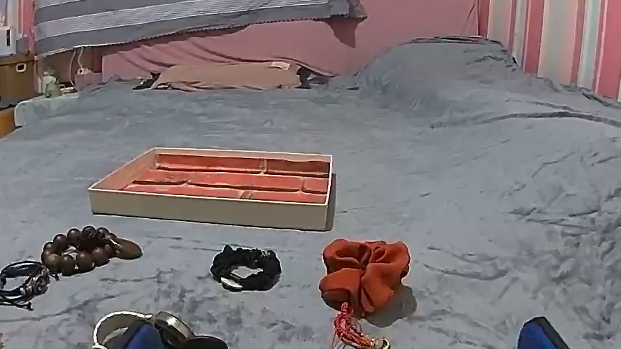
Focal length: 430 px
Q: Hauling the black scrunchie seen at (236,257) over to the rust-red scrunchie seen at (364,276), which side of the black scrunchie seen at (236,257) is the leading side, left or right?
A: Right.
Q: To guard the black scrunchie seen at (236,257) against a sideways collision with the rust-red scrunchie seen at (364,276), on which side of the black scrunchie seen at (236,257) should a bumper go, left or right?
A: Right.
